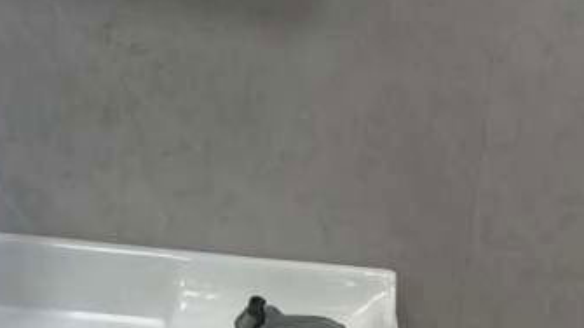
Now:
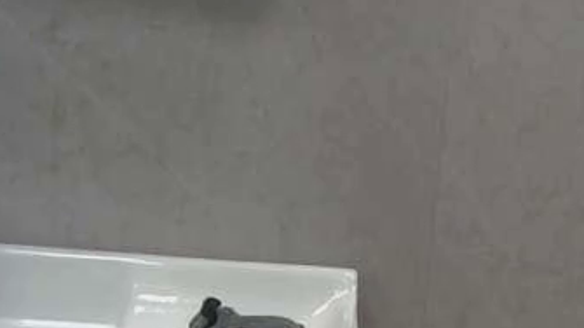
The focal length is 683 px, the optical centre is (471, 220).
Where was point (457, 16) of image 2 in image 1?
[500, 22]
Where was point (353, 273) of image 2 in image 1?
[392, 274]
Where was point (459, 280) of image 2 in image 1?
[495, 283]
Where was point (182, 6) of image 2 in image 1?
[231, 9]
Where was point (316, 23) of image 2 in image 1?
[361, 27]
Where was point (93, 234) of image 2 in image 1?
[141, 231]
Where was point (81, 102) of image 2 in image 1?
[132, 101]
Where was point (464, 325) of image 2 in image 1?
[499, 327]
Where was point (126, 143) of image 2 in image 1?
[175, 143]
